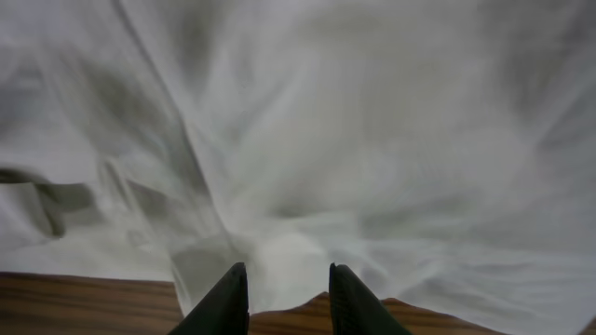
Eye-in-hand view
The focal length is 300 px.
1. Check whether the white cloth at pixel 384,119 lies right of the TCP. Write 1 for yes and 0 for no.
1
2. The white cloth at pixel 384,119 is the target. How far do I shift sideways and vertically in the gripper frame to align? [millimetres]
Move the gripper 31 mm to the right and 42 mm up.
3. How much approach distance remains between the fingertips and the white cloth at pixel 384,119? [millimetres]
I'd say 31 mm.
